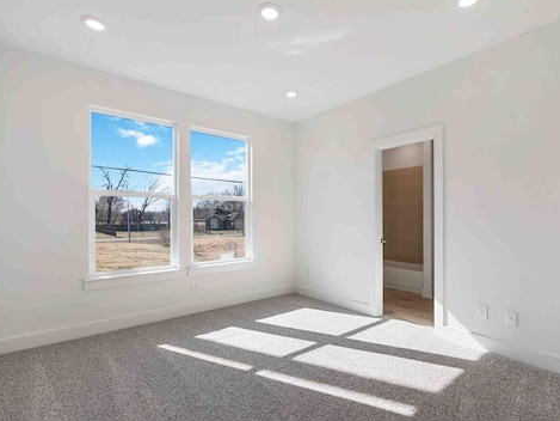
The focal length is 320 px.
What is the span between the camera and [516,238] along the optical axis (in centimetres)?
240

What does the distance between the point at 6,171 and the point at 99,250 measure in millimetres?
998

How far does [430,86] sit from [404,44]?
635 mm

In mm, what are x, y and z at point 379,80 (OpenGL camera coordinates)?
(1059, 1361, -3329)

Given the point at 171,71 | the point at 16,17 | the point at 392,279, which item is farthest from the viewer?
the point at 392,279

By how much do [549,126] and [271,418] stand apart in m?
2.79

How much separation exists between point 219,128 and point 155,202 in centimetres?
121

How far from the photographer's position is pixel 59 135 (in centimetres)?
320

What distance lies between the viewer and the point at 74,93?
10.8 feet

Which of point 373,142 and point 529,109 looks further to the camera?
point 373,142

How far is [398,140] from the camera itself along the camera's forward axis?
11.0 feet

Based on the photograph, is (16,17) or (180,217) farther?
(180,217)

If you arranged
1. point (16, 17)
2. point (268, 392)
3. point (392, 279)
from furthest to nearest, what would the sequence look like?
point (392, 279) > point (16, 17) > point (268, 392)

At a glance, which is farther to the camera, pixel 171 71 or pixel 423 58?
pixel 171 71

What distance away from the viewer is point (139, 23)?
8.33 feet

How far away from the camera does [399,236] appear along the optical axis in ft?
17.1

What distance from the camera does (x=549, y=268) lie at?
7.27 feet

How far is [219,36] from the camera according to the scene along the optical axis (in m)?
2.66

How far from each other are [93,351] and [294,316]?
6.33 feet

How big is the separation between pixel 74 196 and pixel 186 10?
202 cm

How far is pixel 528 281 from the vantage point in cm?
233

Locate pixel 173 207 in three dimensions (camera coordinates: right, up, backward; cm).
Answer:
(-121, 3, -387)

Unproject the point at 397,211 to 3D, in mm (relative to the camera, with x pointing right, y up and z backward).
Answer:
(2015, -14, -5290)
